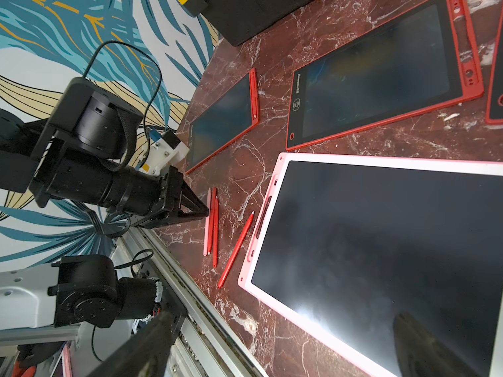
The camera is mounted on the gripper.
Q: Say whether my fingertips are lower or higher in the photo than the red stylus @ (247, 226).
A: Lower
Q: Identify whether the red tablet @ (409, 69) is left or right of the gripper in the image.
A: Right
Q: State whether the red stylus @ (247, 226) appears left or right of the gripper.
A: Left
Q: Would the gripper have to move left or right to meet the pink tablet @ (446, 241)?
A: Right
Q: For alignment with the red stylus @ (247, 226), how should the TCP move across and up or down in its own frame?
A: Left: 5.2 cm, down: 9.9 cm
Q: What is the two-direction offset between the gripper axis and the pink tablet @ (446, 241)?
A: Right: 13.8 cm, down: 2.8 cm
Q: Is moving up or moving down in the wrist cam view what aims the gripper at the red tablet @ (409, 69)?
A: Up
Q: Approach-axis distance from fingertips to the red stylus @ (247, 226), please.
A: 21.8 cm
